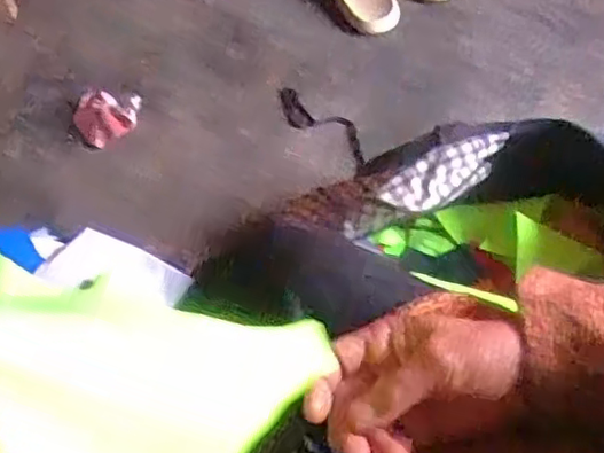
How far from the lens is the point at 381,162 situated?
0.796 metres

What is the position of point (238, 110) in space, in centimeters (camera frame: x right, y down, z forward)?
(-9.0, -16.8, 103.0)

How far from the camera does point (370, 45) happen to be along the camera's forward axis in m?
1.072

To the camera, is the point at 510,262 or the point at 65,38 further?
the point at 65,38

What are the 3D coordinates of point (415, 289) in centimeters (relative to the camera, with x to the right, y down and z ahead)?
(12.6, 6.9, 79.2)

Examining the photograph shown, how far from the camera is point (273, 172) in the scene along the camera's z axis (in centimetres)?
99.8

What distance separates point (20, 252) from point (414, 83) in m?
0.722

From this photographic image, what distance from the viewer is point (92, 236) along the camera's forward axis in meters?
0.501

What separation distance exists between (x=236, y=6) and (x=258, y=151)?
0.237 meters

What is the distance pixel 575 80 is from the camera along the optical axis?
1015 millimetres

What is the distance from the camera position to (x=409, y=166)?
76.3cm

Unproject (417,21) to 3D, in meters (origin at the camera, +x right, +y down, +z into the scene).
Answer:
(0.179, -0.317, 1.077)

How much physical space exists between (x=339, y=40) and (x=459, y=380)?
0.790 metres

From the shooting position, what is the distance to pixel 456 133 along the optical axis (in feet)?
2.498

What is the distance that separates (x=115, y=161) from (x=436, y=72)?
0.484 meters

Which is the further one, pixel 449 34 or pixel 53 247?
pixel 449 34

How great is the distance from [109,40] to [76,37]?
68 millimetres

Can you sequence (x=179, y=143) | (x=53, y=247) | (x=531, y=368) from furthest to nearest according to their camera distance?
(x=179, y=143), (x=53, y=247), (x=531, y=368)

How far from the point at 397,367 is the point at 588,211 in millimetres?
479

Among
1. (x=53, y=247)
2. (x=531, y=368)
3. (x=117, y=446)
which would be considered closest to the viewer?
(x=117, y=446)

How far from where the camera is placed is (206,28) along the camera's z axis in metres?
1.059

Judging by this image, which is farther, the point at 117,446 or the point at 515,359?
the point at 515,359

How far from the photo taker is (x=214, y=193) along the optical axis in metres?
1.024
